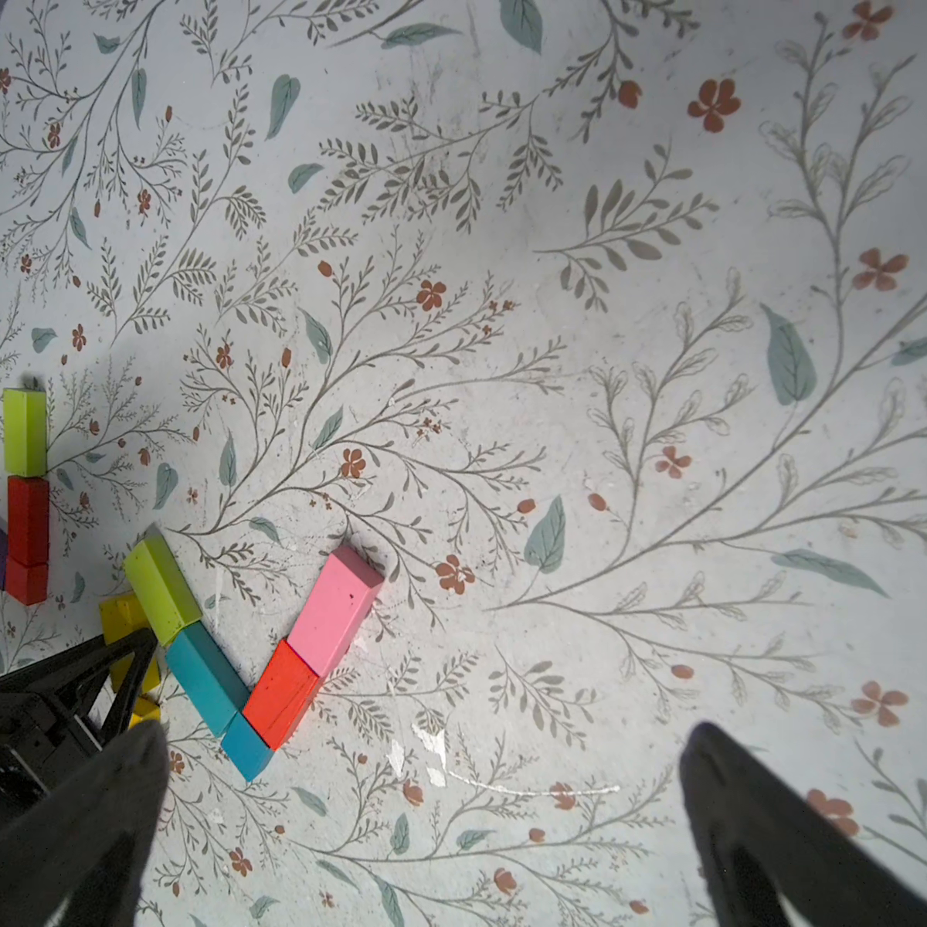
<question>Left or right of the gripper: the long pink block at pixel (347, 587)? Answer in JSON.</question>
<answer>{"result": "left"}</answer>
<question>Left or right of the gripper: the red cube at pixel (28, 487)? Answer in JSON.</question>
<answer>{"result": "left"}</answer>
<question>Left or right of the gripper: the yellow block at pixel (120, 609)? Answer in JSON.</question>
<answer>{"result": "left"}</answer>
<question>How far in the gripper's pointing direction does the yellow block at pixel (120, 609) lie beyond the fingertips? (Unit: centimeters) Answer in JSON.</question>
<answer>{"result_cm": 20.1}</answer>
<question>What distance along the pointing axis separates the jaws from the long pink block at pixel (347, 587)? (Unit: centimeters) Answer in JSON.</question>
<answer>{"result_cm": 14.7}</answer>
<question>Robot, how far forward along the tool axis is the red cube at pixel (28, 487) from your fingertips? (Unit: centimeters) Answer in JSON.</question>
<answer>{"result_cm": 27.4}</answer>
